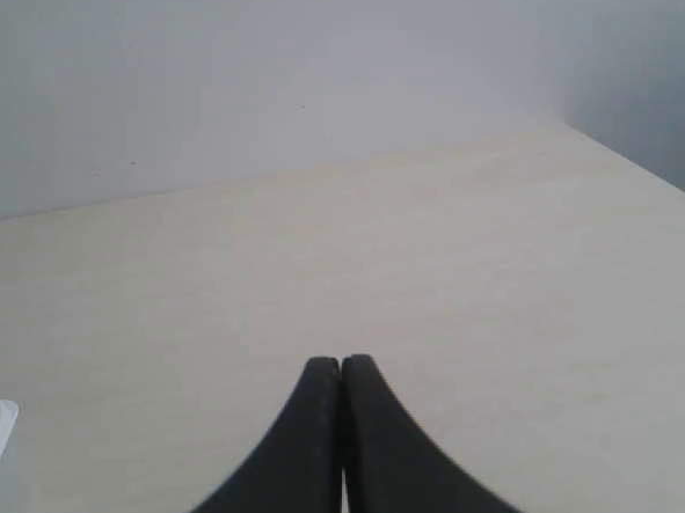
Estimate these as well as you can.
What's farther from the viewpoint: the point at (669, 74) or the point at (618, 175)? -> point at (669, 74)
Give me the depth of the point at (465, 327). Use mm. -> 434
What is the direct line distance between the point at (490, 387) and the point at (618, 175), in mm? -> 366
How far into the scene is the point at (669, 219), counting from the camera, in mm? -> 541
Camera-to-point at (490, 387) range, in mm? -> 380
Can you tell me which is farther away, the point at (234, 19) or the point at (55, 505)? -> point at (234, 19)
